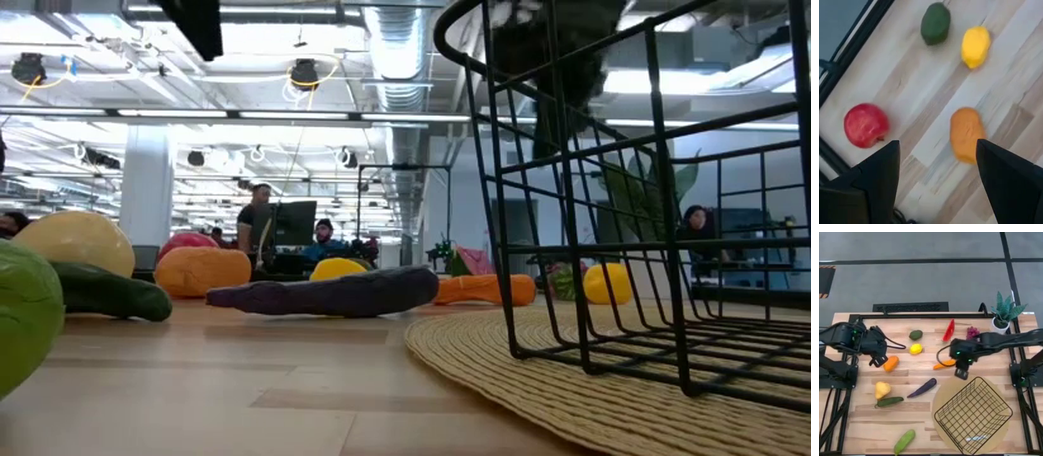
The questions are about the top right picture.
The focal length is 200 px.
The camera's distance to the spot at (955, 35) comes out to 39.1 cm.
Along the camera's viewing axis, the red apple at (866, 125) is 33.7 cm out.
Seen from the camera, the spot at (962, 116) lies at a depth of 32.1 cm.
